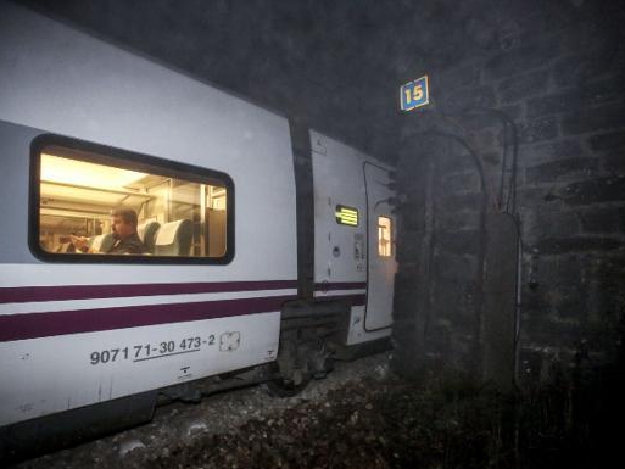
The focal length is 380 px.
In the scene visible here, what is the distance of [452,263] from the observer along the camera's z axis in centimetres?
497

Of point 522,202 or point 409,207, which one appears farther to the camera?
point 409,207

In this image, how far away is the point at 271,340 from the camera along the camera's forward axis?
396 cm

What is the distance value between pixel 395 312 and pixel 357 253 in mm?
1118

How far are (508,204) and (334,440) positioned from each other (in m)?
3.35

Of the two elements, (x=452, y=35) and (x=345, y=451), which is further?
(x=452, y=35)

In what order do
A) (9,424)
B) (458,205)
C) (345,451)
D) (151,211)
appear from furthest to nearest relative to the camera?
(458,205)
(151,211)
(345,451)
(9,424)

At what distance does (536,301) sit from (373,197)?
8.27 feet

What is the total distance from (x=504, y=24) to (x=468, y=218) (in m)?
2.44

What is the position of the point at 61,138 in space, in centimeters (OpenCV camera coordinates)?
(-174, -67, 263)

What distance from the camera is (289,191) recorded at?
423 centimetres

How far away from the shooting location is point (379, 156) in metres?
6.01

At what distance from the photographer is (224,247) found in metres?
3.60

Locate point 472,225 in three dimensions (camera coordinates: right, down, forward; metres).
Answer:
(2.07, -0.11, 4.85)

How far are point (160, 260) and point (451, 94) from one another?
4.40 metres

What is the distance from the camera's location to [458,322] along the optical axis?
15.8 feet

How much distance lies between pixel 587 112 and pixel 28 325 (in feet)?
17.8

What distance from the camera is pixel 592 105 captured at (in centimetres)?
404

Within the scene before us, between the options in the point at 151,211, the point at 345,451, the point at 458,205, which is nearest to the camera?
the point at 345,451

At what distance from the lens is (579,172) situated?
13.4 feet

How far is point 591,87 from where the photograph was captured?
406cm

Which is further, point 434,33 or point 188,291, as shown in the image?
point 434,33

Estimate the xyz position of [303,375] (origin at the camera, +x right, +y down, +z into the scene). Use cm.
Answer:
(-10, 166, 443)
